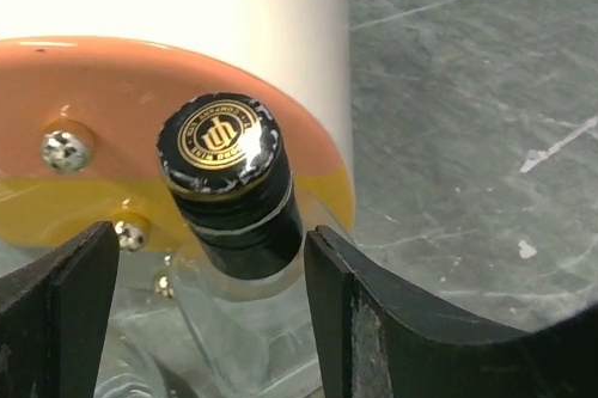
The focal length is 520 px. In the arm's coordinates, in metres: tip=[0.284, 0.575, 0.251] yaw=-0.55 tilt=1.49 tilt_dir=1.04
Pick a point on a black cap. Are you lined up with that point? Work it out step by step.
Black cap: pixel (223, 157)
Where the gripper would land if lowered straight down: (210, 238)
Error right in the picture ≈ 0.013 m
Error up in the picture ≈ -0.005 m, after correcting for the viewing angle (in raw pixels, the point is above the landing spot)
Picture right, in the arm's axes = (cos(yaw), sin(yaw)) = (cos(-0.55), sin(-0.55)) = (0.853, -0.523)
Picture up, in the arm's axes = (-sin(yaw), cos(yaw)) = (0.523, 0.853)
Move = error right * picture right + error up * picture up = 0.013 * (0.853, -0.523) + (-0.005) * (0.523, 0.853) = (0.008, -0.011) m
Target = tip + move = (0.284, 0.575) + (0.008, -0.011) = (0.292, 0.564) m
Length of the move = sqrt(0.008^2 + (-0.011)^2) = 0.014 m
Lined up (within 0.02 m)? 0.014 < 0.02, so yes
